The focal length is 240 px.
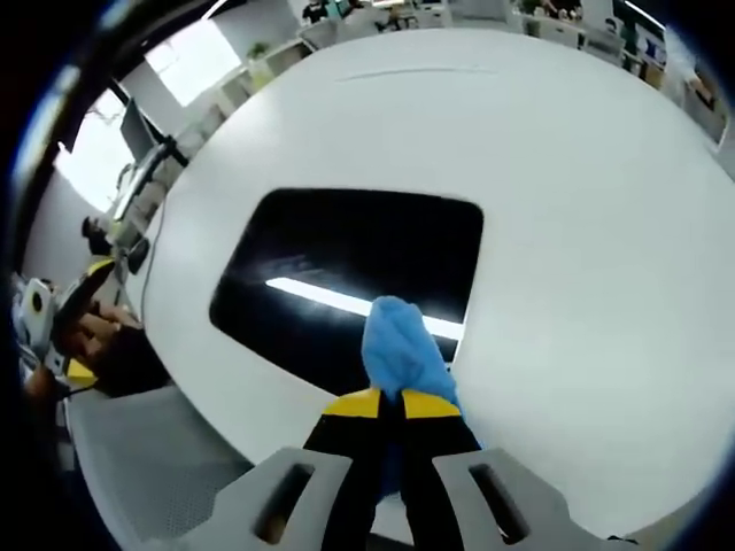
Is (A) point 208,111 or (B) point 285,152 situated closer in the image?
(B) point 285,152

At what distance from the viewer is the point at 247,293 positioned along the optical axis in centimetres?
19.4

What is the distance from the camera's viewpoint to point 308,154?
10.35 inches

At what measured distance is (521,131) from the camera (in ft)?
0.629

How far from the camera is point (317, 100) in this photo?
1.137 ft

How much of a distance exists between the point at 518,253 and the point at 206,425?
1.024 feet

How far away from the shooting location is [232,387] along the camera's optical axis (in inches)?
6.60

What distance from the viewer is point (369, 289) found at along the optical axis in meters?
0.162

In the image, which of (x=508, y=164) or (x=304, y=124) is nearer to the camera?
(x=508, y=164)

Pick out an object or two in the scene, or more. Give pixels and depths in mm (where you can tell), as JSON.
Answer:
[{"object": "mesh chair", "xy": [149, 471]}, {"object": "dark rectangular mirror", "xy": [345, 270]}, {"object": "blue cleaning cloth", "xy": [402, 351], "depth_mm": 116}]

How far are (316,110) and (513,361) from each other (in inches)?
16.98

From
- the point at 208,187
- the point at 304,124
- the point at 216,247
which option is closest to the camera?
the point at 216,247

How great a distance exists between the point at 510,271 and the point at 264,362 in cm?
19.3

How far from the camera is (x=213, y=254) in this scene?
244 millimetres

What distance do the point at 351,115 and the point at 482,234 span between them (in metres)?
0.257

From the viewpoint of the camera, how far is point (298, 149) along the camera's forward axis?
27.6cm

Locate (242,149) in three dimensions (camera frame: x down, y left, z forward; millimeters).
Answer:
(-245, 255, 350)

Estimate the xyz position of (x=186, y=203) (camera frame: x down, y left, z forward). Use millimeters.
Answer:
(-154, 385, 350)
